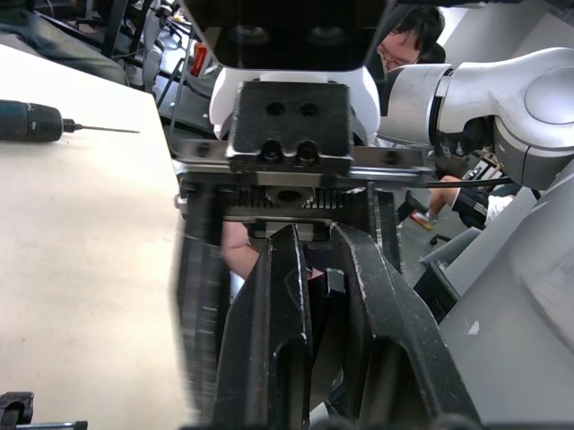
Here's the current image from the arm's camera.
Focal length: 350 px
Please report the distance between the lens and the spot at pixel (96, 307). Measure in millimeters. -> Around 259 millimeters.
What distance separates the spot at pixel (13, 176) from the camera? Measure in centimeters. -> Around 32.3 centimeters.
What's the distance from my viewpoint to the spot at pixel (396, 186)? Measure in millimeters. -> Around 118 millimeters.
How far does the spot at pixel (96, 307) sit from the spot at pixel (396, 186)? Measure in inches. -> Around 9.4 inches.
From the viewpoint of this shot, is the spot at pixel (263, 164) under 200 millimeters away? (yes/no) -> Yes.
